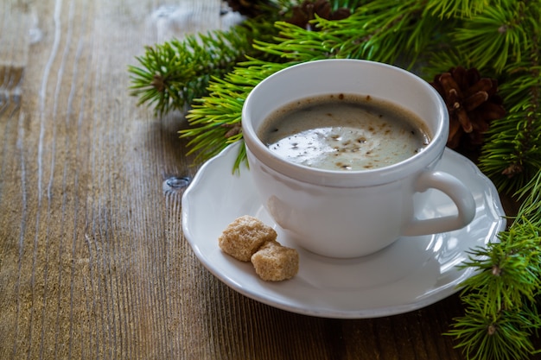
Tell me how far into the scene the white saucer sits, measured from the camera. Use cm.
I'd say 46.5 cm.

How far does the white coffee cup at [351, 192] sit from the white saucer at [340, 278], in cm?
approx 4.7 cm

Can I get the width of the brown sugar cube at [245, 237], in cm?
I'd estimate 2.5 cm.

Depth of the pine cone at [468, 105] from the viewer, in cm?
54.2 cm.

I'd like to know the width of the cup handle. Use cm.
2.8 cm or so.

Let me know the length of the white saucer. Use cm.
That's around 14.2 cm.

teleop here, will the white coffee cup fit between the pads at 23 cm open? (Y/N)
Y

